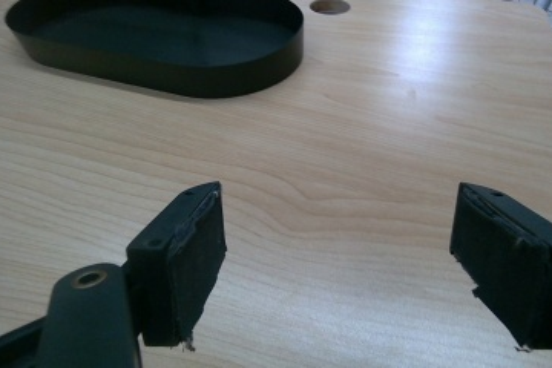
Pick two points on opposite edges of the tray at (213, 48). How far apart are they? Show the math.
True size ≈ 25.3 cm
Opposite edges: (25, 49), (302, 49)
Size in pixels = 302 - 25 = 277 px
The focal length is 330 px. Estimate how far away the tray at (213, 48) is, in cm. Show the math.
Depth = focal length × true size / size in pixels = 330 × 25.3 / 277 = 30.1 cm
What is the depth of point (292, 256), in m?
0.182
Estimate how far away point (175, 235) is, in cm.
7.0
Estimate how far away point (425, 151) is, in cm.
23.6
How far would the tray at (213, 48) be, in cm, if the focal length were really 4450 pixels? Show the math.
Depth = focal length × true size / size in pixels = 4450 × 25.3 / 277 = 406.4 cm
